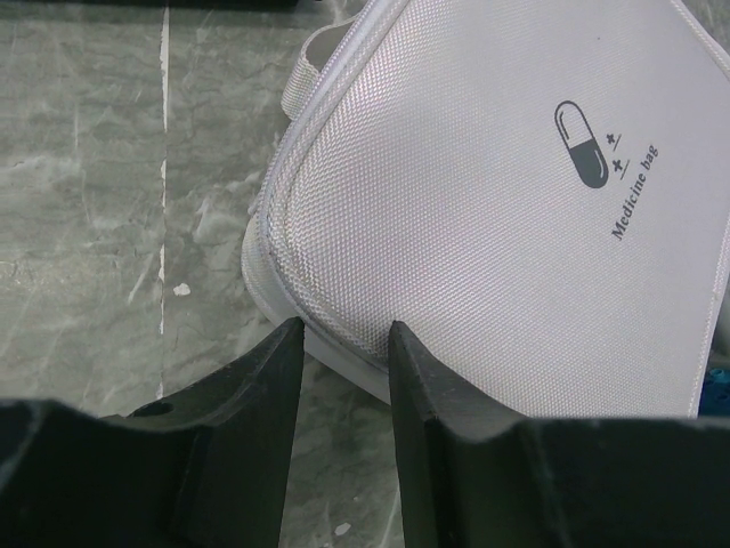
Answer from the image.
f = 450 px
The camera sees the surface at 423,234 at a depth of 0.16 m.
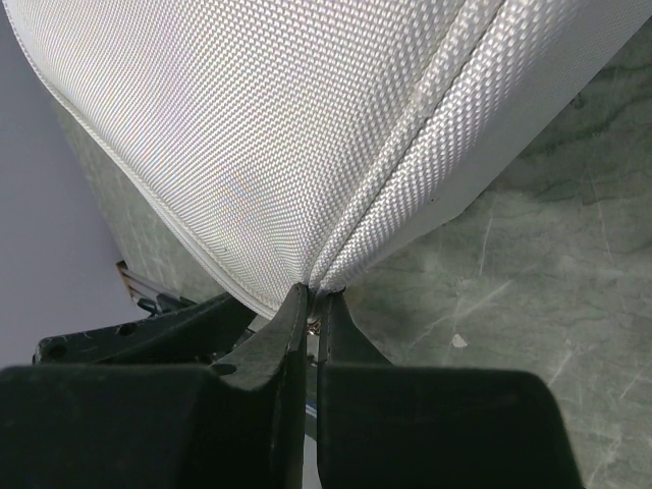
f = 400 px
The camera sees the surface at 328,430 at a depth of 0.03 m.
